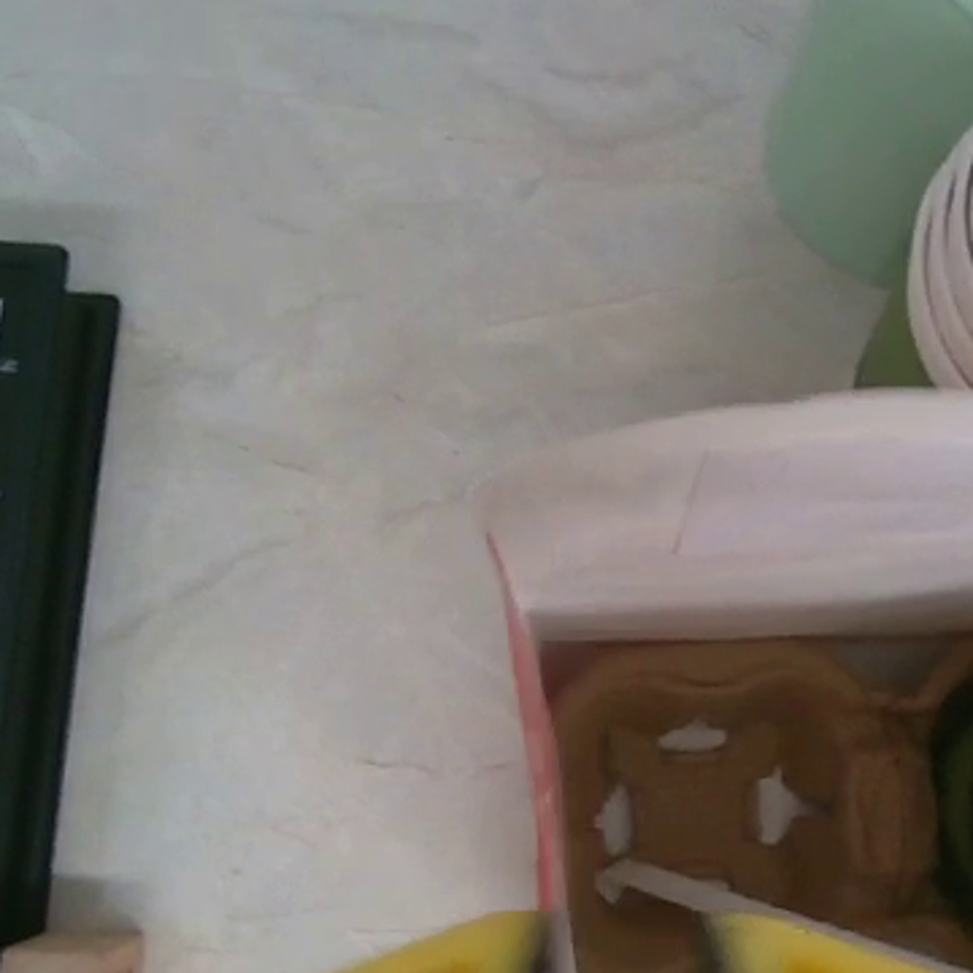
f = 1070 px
[INFO] the pale green holder @ 928,9 along-axis offset from fingertips: 221 millimetres
[INFO] L/R of the pale green holder @ 928,9 w.r.t. gripper: Right
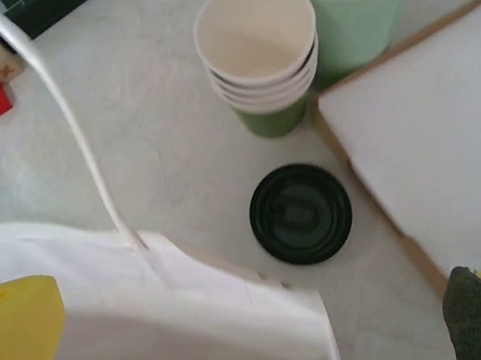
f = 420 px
[INFO] the black lid @ 300,209 along-axis offset from fingertips: 252 millimetres
[INFO] L/R of the black lid @ 300,209 w.r.t. gripper: Right
